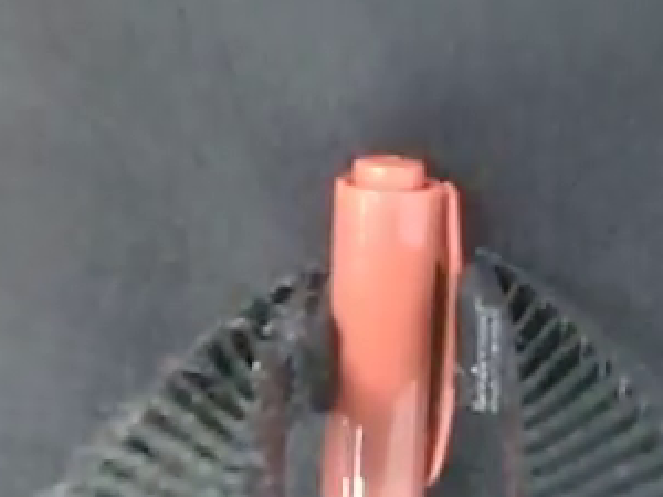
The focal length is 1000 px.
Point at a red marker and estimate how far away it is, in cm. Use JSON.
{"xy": [394, 215], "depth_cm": 11.3}
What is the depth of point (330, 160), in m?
0.13
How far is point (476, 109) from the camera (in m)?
0.13
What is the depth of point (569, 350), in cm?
10.5
